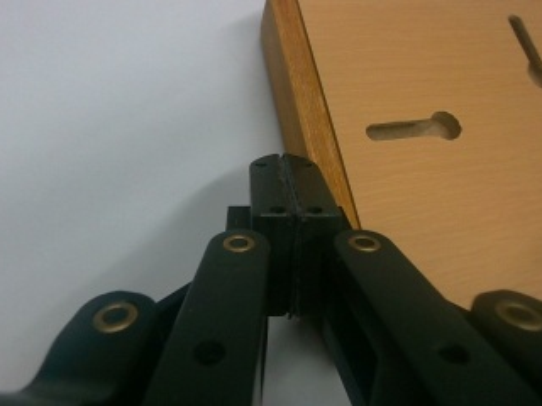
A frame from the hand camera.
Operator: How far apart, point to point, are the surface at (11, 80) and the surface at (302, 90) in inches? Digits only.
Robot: 3.6
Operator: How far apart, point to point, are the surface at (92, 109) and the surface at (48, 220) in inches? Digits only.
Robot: 1.5
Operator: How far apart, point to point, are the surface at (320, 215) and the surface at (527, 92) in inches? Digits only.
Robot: 3.7
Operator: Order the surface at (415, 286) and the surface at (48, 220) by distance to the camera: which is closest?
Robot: surface at (415, 286)
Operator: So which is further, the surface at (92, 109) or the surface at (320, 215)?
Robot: surface at (92, 109)
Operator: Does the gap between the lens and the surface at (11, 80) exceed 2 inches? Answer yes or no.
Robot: yes
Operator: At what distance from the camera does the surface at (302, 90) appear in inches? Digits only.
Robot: 4.1
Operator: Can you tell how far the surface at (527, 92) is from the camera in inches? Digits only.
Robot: 4.7
